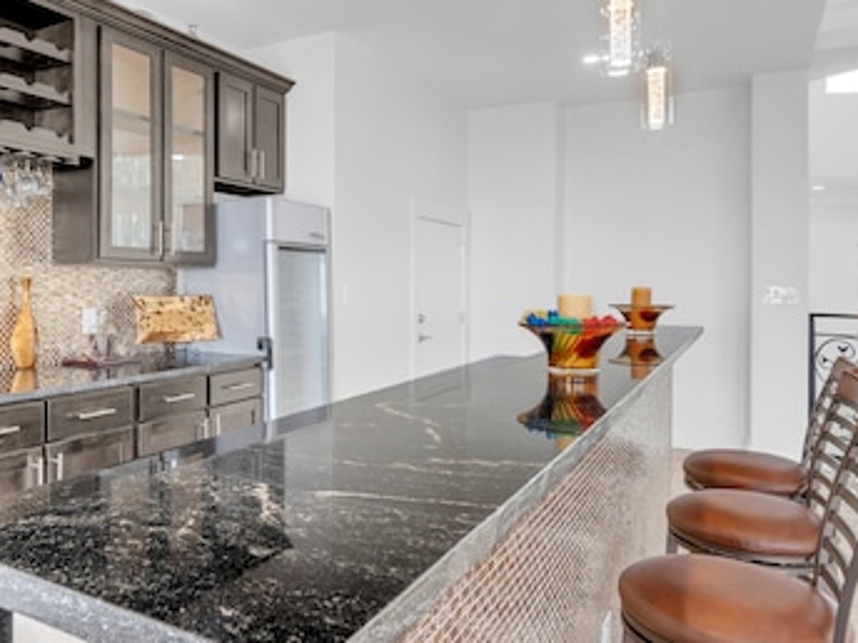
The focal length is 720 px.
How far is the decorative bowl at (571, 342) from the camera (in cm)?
197.3
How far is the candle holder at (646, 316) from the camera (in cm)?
290.0
